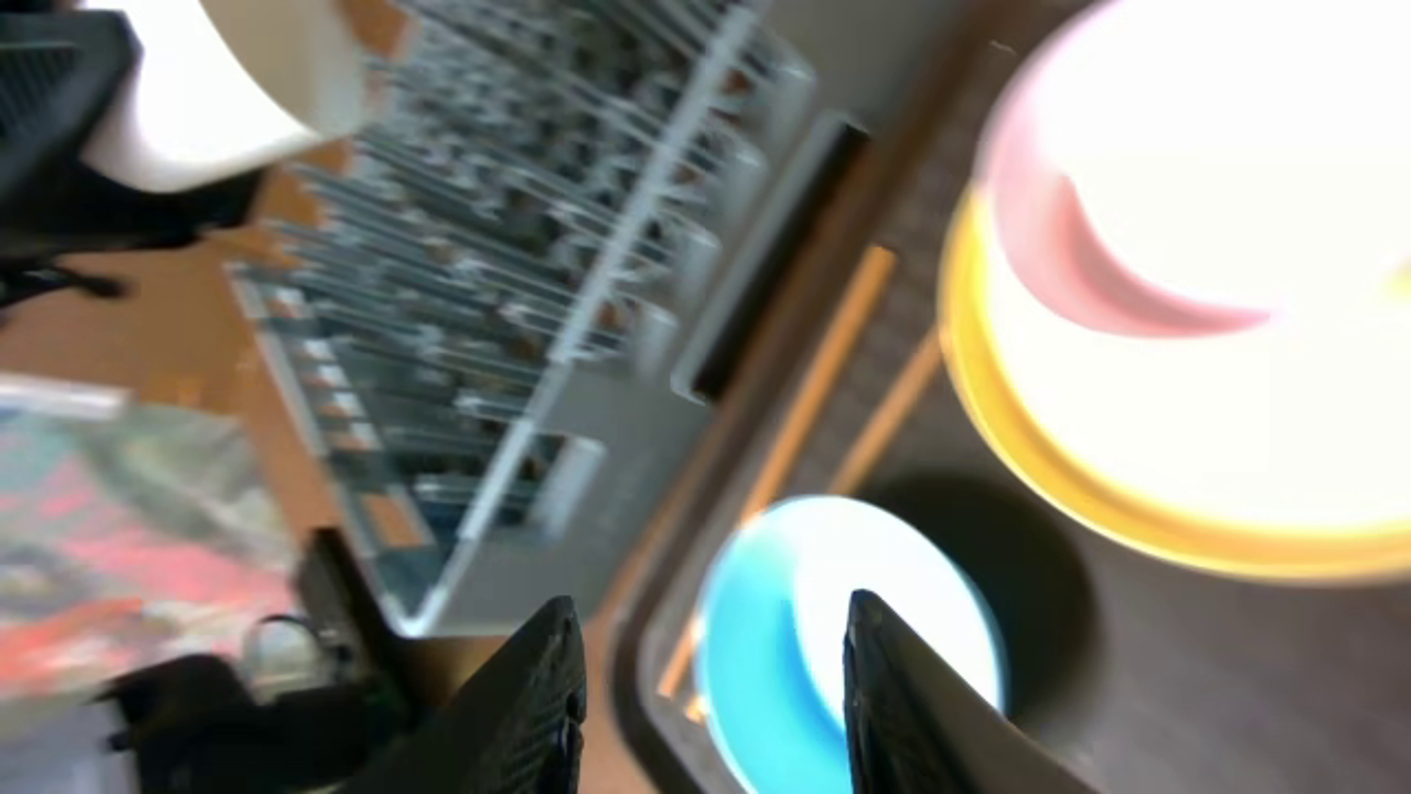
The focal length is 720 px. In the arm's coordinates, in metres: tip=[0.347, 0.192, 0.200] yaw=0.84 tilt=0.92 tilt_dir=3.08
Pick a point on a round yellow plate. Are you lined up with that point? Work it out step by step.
Round yellow plate: pixel (1198, 541)
Spot straight below the gripper: (1076, 604)
Error right in the picture ≈ 0.040 m
Error up in the picture ≈ 0.020 m
Picture right, in the arm's axes = (cos(yaw), sin(yaw)) = (cos(0.84), sin(0.84)) = (0.667, 0.745)
Picture up, in the arm's axes = (-sin(yaw), cos(yaw)) = (-0.745, 0.667)
Move = error right * picture right + error up * picture up = 0.040 * (0.667, 0.745) + 0.020 * (-0.745, 0.667) = (0.012, 0.043) m
New position = tip + move = (0.347, 0.192) + (0.012, 0.043) = (0.359, 0.235) m
Length of the move = sqrt(0.012^2 + 0.043^2) = 0.045 m
Lined up (within 0.02 m)? 0.045 >= 0.02, so no
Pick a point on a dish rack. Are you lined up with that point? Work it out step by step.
Dish rack: pixel (565, 190)
Spot straight below the gripper: (1076, 604)
Error right in the picture ≈ -0.272 m
Error up in the picture ≈ 0.253 m
Picture right, in the arm's axes = (cos(yaw), sin(yaw)) = (cos(0.84), sin(0.84)) = (0.667, 0.745)
Picture up, in the arm's axes = (-sin(yaw), cos(yaw)) = (-0.745, 0.667)
Move = error right * picture right + error up * picture up = -0.272 * (0.667, 0.745) + 0.253 * (-0.745, 0.667) = (-0.370, -0.034) m
New position = tip + move = (0.347, 0.192) + (-0.370, -0.034) = (-0.023, 0.158) m
Length of the move = sqrt((-0.370)^2 + (-0.034)^2) = 0.372 m
Lined up (within 0.02 m)? 0.372 >= 0.02, so no
